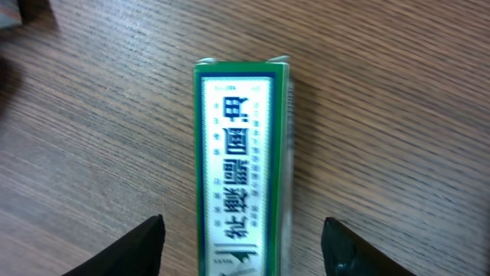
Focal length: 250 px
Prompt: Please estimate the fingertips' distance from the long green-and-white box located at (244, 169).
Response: around 2.5 centimetres

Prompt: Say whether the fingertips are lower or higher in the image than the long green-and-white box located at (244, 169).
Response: lower

